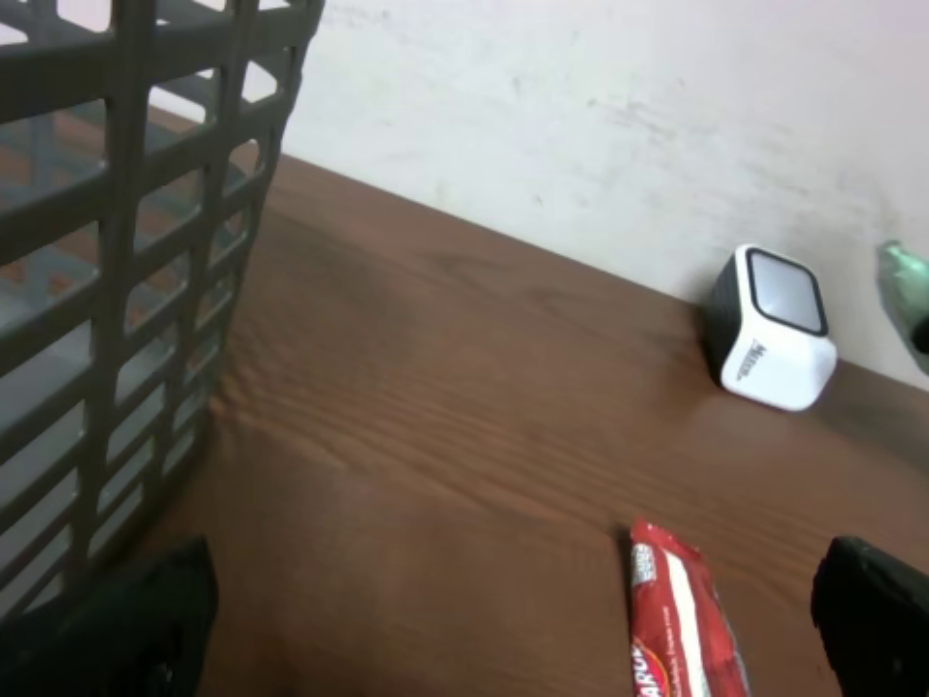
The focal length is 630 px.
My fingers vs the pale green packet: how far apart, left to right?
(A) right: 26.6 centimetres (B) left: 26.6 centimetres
A
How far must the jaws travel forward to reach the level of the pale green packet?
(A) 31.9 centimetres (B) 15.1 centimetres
A
